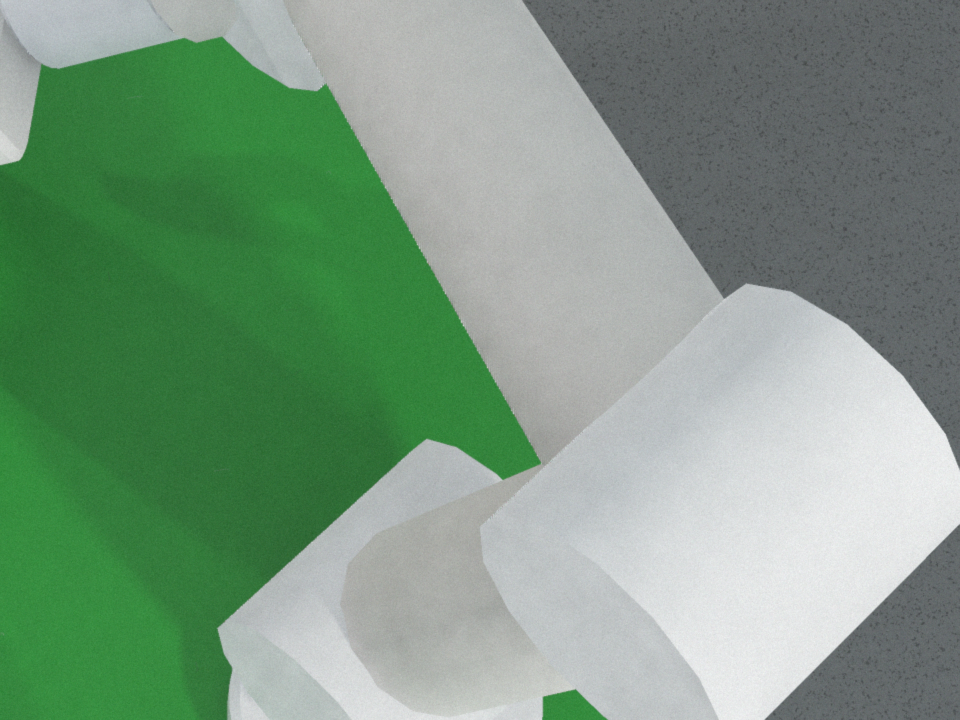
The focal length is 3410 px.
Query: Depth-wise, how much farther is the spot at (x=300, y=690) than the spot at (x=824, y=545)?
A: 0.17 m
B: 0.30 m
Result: B
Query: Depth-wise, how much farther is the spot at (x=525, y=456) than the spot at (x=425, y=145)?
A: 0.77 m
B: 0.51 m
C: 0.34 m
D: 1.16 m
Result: C
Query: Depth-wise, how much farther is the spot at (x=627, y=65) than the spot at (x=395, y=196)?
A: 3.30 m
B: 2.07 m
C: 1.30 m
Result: C
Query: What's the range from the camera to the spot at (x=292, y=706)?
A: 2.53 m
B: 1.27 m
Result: B
